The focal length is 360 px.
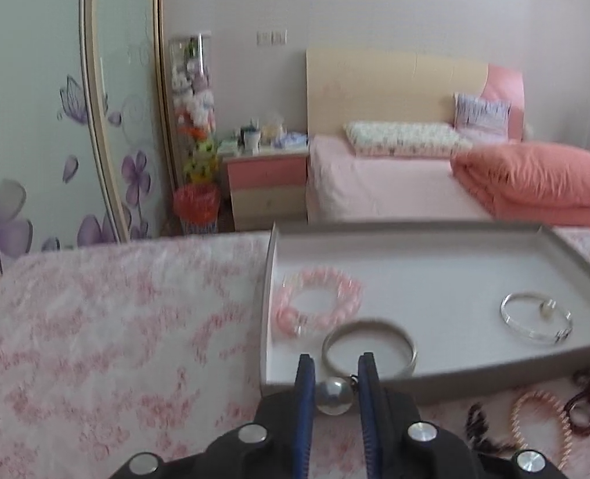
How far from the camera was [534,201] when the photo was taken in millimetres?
1032

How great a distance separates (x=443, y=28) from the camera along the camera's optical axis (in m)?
1.872

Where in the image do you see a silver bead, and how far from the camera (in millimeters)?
[335,397], 113 millimeters

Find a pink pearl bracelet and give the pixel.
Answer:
(540, 422)

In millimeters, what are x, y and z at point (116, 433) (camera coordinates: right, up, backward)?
(-124, -123, -191)

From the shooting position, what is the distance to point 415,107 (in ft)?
6.686

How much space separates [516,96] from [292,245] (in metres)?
2.419

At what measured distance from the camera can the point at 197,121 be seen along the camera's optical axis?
6.321 feet

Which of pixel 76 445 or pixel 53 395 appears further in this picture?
pixel 53 395

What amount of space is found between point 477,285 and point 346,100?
193.5cm

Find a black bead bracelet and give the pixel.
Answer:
(481, 422)

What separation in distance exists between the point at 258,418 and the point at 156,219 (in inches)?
79.42

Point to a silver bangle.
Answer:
[370,350]

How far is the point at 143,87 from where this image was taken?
1.721m

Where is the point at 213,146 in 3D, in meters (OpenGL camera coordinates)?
(-0.479, 0.550, -2.012)

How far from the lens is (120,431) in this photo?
7.57 inches

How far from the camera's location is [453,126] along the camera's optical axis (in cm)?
206.6

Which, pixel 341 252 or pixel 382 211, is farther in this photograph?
pixel 382 211

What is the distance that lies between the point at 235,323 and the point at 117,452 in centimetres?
14.3

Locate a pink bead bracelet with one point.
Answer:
(317, 301)

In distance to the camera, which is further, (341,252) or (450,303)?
(341,252)

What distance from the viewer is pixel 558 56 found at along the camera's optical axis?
1.884 meters
